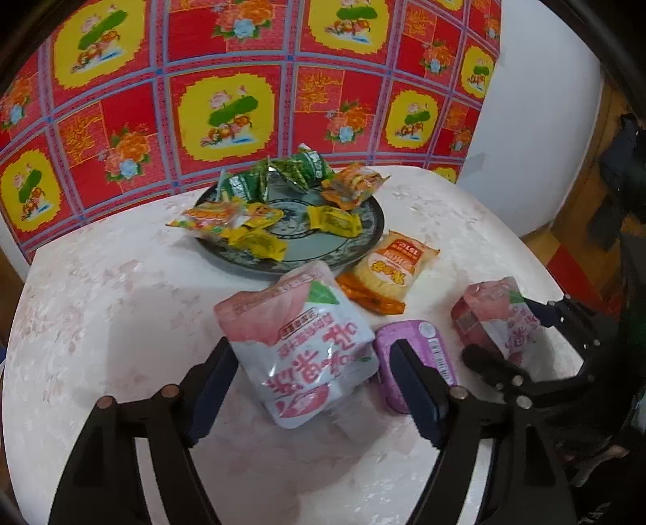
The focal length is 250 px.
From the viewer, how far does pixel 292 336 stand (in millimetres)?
114

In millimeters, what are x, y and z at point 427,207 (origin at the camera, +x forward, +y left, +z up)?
(271, -140, 82)

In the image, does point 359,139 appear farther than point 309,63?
Yes

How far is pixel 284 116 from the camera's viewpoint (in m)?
0.260

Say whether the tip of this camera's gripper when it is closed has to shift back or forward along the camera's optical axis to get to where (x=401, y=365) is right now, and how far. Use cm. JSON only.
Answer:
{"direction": "back", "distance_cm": 3.3}

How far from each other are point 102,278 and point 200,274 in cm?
10.2

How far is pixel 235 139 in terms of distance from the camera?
257 mm

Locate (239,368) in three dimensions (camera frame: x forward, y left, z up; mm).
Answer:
(133, 43, -54)

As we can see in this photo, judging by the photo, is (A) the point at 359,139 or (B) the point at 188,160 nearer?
(B) the point at 188,160

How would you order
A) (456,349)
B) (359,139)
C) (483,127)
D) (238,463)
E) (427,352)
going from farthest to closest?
(483,127), (359,139), (456,349), (427,352), (238,463)

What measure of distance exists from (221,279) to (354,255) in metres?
0.100

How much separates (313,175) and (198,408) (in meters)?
0.230

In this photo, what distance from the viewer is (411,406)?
82 mm

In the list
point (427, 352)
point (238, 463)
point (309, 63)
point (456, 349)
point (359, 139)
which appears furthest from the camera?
point (359, 139)

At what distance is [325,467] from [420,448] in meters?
0.056

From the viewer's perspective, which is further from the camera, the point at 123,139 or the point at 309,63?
the point at 309,63

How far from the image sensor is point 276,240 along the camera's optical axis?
0.182 metres

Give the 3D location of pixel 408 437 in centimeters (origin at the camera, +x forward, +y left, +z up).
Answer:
(11.2, -5.5, -9.3)

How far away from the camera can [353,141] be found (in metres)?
0.326

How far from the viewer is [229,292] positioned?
169mm

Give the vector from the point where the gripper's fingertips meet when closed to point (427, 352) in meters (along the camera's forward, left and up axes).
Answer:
(0.000, -0.069, -0.011)

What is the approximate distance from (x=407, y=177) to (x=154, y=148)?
13.45 inches

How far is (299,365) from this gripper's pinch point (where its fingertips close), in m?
0.022

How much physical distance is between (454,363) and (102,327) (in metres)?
0.259

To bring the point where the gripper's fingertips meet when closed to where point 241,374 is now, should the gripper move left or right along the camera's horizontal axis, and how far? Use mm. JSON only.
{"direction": "left", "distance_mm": 41}

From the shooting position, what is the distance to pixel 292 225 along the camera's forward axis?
0.719 feet

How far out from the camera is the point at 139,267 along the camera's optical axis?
0.575 feet
